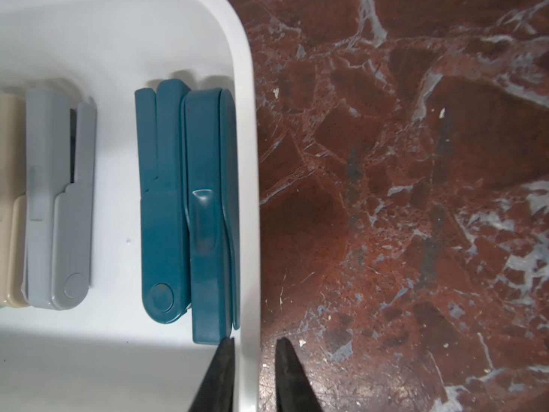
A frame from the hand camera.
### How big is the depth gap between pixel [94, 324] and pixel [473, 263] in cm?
about 2.4 centimetres

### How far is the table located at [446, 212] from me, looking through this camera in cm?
about 16.2 centimetres

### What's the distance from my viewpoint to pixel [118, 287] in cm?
about 18.1 centimetres

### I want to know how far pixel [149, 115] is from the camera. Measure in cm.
about 15.5 centimetres

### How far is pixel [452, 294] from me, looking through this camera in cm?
about 16.1 centimetres

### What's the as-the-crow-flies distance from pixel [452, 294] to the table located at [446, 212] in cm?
about 4.6 centimetres

